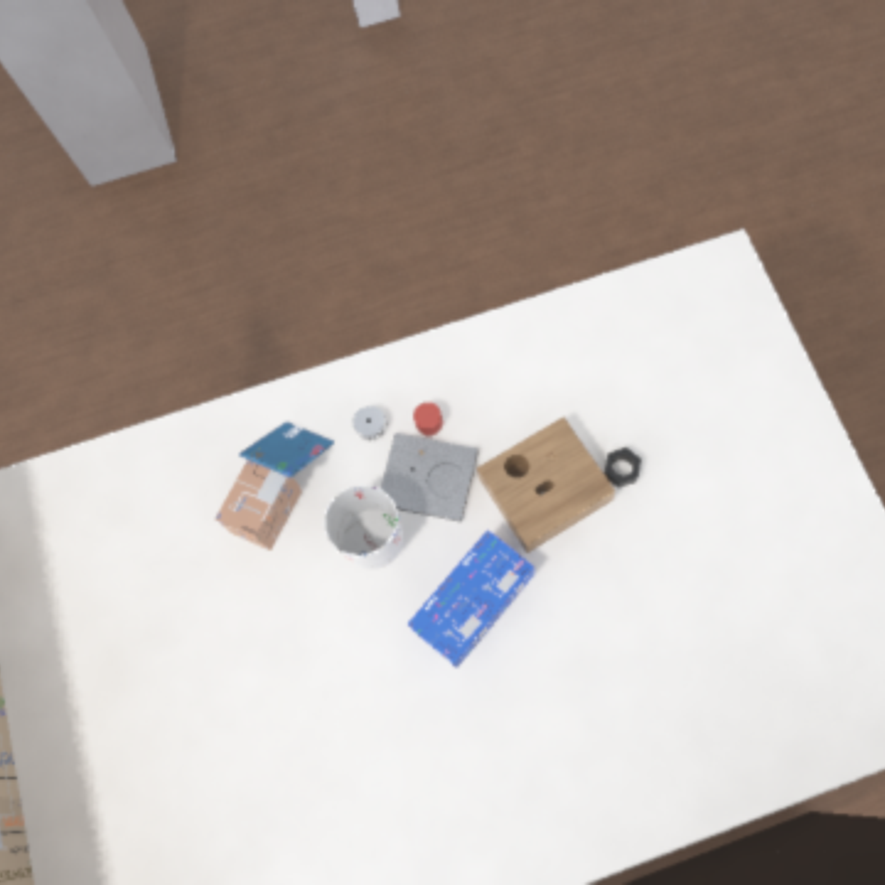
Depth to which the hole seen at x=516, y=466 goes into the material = 0.035 metres
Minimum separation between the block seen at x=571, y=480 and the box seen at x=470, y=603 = 0.014 metres
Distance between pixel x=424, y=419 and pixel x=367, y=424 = 0.067 metres
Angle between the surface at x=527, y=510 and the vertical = 90°
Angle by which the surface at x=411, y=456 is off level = 2°
